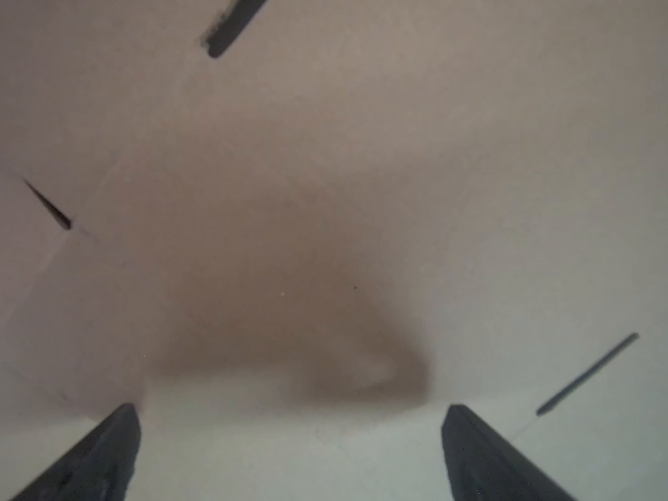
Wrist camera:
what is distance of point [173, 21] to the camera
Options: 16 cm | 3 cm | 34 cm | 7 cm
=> 7 cm
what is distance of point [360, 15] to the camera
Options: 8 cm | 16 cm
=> 8 cm
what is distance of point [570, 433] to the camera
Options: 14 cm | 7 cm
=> 14 cm
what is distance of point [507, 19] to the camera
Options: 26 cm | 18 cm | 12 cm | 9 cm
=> 9 cm
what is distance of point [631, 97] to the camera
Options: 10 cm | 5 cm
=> 10 cm
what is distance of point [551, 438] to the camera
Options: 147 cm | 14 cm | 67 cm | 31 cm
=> 14 cm
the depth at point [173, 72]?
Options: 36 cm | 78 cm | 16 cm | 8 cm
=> 8 cm
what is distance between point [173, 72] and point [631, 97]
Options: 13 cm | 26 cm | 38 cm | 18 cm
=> 13 cm
